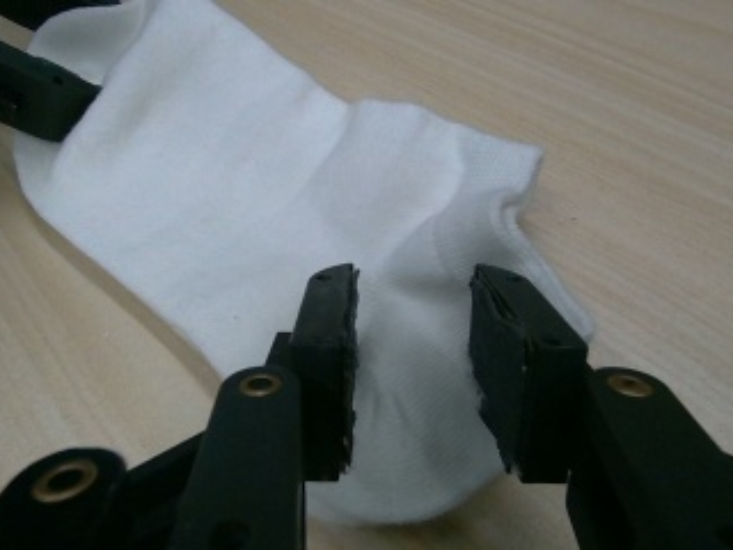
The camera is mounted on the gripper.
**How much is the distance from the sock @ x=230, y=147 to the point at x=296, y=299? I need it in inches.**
2.3 inches

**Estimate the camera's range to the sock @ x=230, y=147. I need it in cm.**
14.1 centimeters

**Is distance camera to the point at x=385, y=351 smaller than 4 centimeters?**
no

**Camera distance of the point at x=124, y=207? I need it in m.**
0.135 meters

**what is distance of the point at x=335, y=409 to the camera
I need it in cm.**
7.1 centimeters

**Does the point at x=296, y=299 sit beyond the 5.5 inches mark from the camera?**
no

